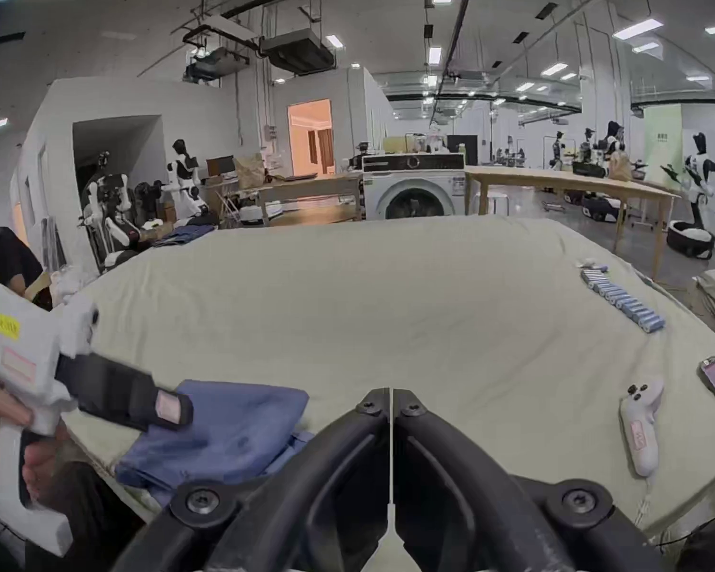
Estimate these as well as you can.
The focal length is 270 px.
What distance is there between the surface at (423, 179) and the surface at (197, 154) in centimetres? Return JSON. Answer: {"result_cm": 529.5}
What distance is there between the surface at (573, 447) and the surface at (610, 390) in centimetres? Return JSON. Answer: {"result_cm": 11.4}
What distance is there between the surface at (516, 261) and the surface at (247, 411) in centimetres? Return JSON. Answer: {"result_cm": 65.7}
Give me the range from the camera to the surface at (423, 179). Answer in centimetres. Return JSON. Answer: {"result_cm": 139.3}
Is the surface at (197, 154) located more distant from the camera compared to the surface at (610, 390)? Return JSON. Answer: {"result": true}
